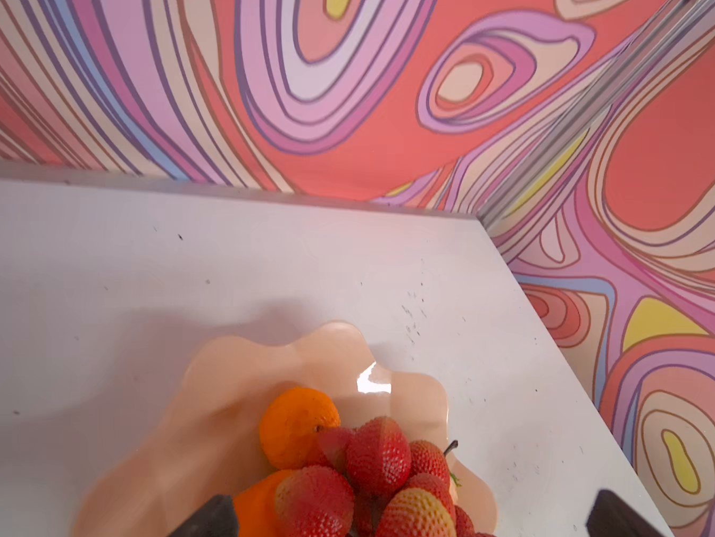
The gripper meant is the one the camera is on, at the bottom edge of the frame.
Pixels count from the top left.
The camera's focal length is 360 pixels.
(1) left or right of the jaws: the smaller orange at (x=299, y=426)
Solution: left
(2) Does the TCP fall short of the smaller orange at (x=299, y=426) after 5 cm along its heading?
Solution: Yes
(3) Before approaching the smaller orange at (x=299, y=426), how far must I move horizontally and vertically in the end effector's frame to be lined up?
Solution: Left: 7.1 cm; down: 8.7 cm
